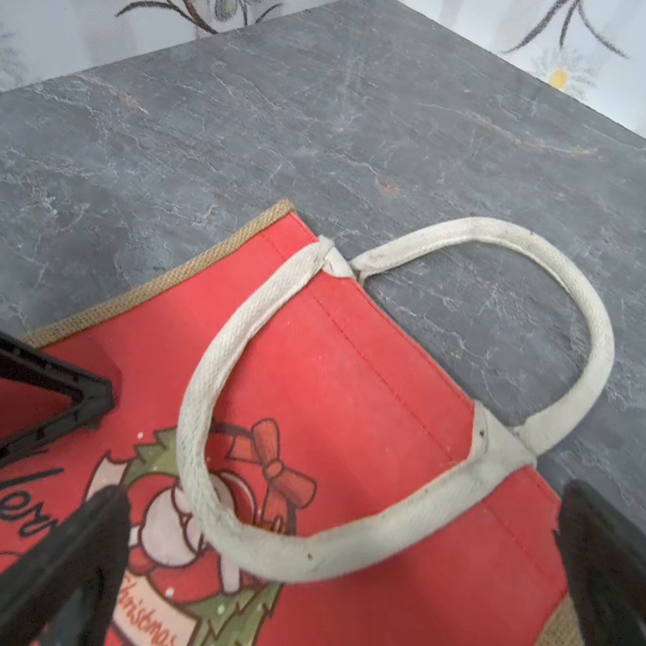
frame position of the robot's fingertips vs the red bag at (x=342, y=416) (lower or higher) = lower
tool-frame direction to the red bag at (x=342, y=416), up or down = down
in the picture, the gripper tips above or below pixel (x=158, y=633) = above
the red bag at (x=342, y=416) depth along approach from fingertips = 4 inches
